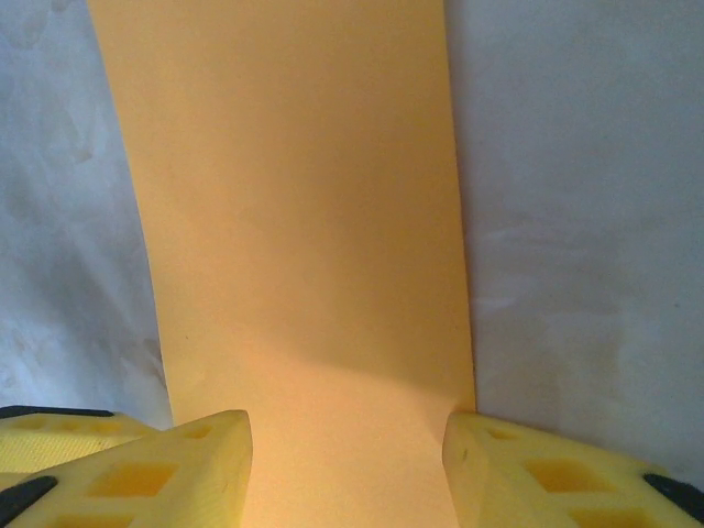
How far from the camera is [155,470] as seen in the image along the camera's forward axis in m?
0.07

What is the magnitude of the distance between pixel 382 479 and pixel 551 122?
89mm

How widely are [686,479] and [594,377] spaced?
0.067ft

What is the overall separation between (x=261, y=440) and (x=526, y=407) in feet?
0.27

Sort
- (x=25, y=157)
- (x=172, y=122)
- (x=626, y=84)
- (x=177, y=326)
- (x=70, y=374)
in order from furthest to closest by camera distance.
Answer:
1. (x=70, y=374)
2. (x=25, y=157)
3. (x=177, y=326)
4. (x=172, y=122)
5. (x=626, y=84)

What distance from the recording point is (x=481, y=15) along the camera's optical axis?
6.9cm

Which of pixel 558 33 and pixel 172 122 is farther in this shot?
pixel 172 122

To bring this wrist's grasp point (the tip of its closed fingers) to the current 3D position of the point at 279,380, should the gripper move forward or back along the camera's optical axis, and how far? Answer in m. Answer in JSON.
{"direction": "forward", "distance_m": 0.025}

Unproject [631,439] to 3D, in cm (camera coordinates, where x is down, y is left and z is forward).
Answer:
(2.9, -4.8, 7.3)

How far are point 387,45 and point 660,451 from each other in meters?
0.08

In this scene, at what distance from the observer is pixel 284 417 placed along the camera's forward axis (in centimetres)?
12.2

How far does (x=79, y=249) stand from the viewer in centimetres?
16.5

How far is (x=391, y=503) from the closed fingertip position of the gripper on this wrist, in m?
0.03

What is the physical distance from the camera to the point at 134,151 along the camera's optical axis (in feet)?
0.42

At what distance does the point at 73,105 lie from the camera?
141 mm

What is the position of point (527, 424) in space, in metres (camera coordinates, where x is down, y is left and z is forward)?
(0.030, -0.034, 0.083)

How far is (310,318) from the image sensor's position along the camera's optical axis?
0.349 feet

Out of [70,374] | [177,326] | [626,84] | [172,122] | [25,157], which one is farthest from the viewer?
[70,374]

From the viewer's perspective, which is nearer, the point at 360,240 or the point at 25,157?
the point at 360,240

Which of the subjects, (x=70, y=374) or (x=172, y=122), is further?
(x=70, y=374)

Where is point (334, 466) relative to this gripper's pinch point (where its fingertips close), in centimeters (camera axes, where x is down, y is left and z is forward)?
(1.8, 0.5, 2.2)

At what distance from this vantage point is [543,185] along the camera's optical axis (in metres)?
0.07

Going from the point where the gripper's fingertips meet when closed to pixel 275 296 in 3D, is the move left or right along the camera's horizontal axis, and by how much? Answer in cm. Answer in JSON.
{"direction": "left", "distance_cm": 2.0}

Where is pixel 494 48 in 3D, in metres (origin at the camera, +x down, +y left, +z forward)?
(-0.035, -0.023, 0.069)

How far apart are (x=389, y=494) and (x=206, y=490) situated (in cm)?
5.6

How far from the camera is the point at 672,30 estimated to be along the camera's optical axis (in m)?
0.06

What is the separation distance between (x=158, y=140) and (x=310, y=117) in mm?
55
